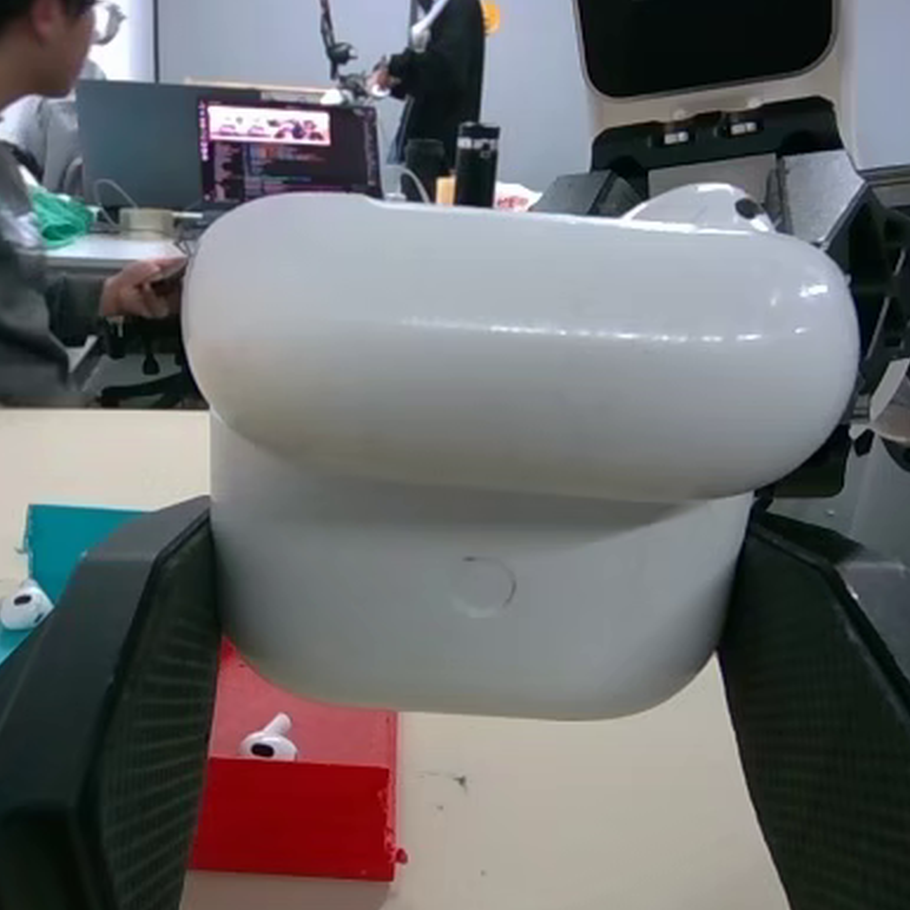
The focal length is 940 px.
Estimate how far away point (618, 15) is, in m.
0.160
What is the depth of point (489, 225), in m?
0.077
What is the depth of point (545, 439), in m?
0.074
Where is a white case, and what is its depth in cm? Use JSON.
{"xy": [524, 467], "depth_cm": 7.7}
